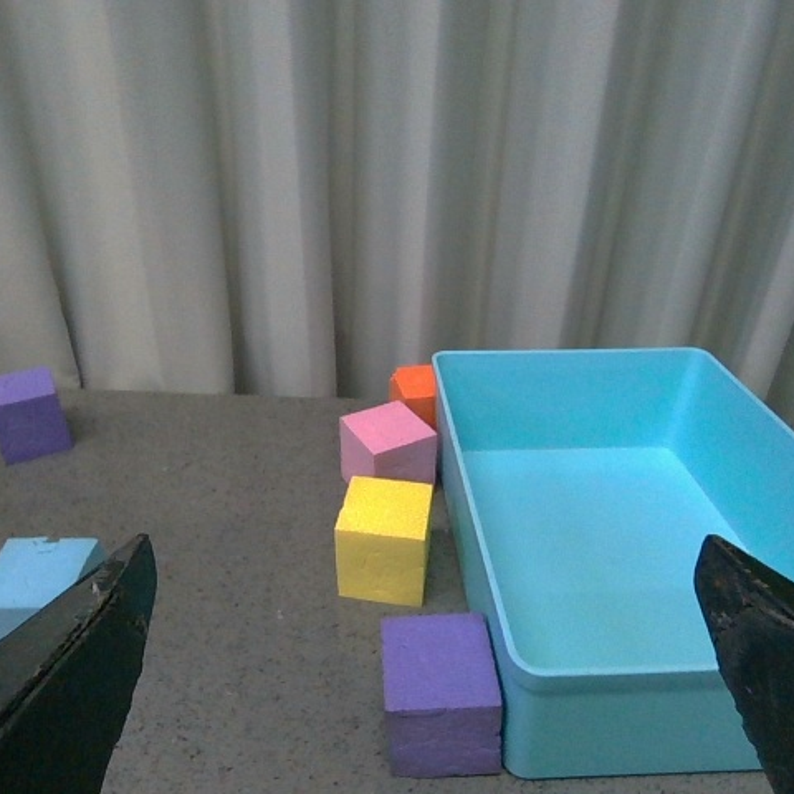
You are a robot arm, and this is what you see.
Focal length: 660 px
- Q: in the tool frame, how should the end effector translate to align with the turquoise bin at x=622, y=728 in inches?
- Right 4.7 inches, down 8.8 inches
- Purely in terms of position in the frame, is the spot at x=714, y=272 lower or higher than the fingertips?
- Higher
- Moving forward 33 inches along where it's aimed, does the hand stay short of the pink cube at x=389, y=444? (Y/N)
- N
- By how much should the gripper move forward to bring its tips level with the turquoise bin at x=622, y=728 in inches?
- 4.7 inches
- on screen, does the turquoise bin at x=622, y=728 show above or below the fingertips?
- Below
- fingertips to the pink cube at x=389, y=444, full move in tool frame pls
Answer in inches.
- Right 0.6 inches, down 8.4 inches, forward 13.9 inches
